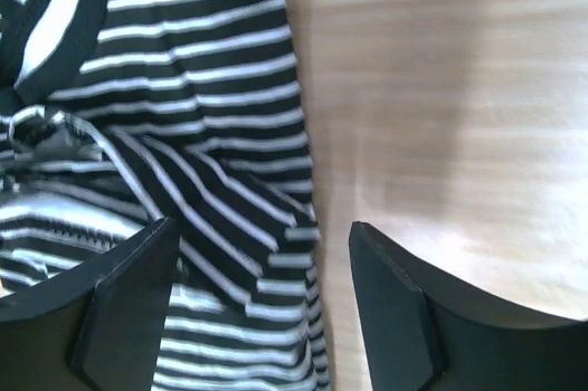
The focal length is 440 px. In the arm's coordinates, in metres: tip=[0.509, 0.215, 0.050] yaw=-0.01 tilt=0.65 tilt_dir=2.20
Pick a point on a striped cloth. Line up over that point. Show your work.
Striped cloth: pixel (171, 116)
Where the gripper would land: (276, 212)
Error right in the picture ≈ -0.041 m
Error up in the picture ≈ 0.033 m
Picture right, in the arm's axes = (cos(yaw), sin(yaw)) = (cos(-0.01), sin(-0.01)) = (1.000, -0.010)
Picture up, in the arm's axes = (-sin(yaw), cos(yaw)) = (0.010, 1.000)
Move = error right · picture right + error up · picture up = -0.041 · (1.000, -0.010) + 0.033 · (0.010, 1.000) = (-0.041, 0.033) m
Target = tip + move = (0.509, 0.215) + (-0.041, 0.033) = (0.468, 0.248) m
Distance to move = √((-0.041)² + 0.033²) = 0.053 m
Lined up before moving (within 0.02 m)? 0.053 ≥ 0.02, so no
